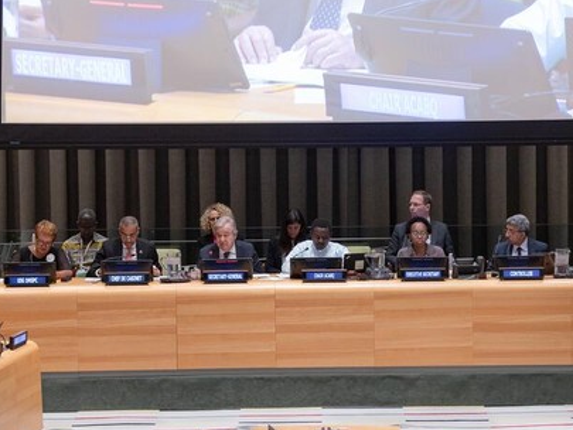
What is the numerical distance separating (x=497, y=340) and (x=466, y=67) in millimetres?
5102

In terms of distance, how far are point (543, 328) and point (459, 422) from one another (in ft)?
4.41

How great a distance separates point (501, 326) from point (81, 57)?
627cm

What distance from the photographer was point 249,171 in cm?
3093

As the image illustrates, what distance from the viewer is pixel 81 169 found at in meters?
30.4

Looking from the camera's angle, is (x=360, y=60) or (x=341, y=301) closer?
(x=341, y=301)

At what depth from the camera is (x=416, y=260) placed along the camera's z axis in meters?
23.0

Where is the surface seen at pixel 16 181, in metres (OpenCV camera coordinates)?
(-2.83, -0.35, 30.85)

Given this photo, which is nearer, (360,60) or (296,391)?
(296,391)

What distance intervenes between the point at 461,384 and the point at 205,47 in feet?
18.7

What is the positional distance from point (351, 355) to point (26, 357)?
2828 millimetres

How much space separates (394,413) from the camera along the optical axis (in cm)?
2258

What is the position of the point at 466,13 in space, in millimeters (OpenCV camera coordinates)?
(1679, -1885, 27414)

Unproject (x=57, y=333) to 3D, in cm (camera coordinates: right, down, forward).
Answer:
(-175, 90, 2256)

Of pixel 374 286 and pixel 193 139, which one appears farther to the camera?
pixel 193 139

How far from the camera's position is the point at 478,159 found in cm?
3109

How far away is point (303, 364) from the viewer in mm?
22768

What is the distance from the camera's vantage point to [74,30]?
27.5 metres

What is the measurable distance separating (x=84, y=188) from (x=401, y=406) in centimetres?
836

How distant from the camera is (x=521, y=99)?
2739cm

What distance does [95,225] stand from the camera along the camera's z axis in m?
27.4
